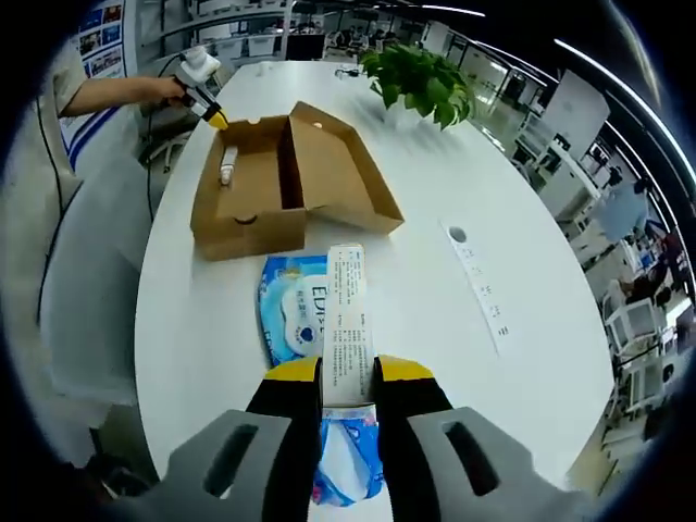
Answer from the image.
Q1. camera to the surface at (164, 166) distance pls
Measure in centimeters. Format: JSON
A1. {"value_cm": 137.3}

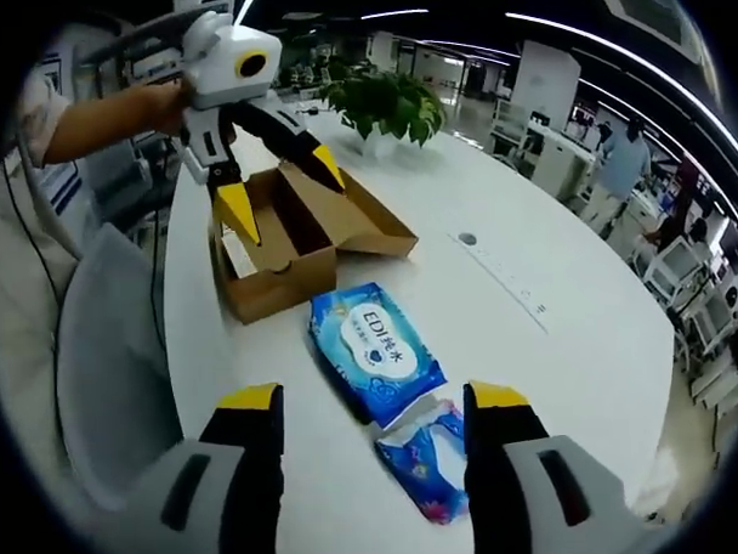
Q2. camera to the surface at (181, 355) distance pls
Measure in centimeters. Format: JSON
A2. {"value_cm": 29.1}

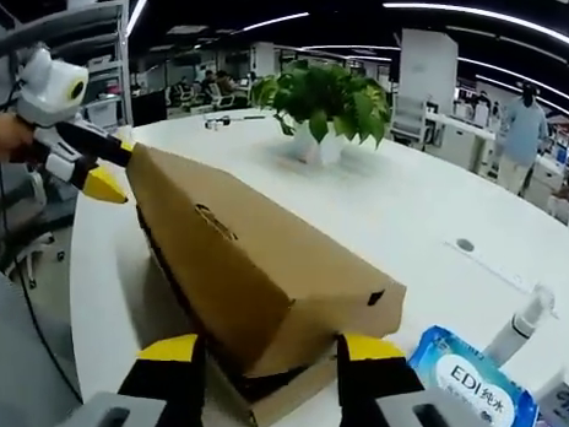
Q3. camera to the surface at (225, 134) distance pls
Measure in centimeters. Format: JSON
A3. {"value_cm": 102.7}

